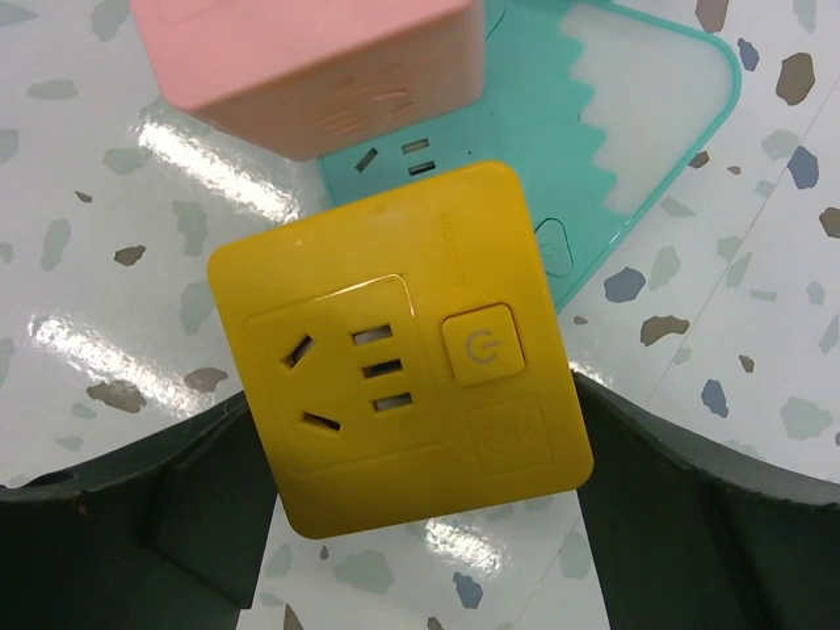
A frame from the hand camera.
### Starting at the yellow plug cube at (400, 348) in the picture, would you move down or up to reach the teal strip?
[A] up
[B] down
[A]

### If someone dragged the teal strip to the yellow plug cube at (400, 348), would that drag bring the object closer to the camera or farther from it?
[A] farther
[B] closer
[B]

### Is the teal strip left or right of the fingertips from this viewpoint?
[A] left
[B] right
[B]

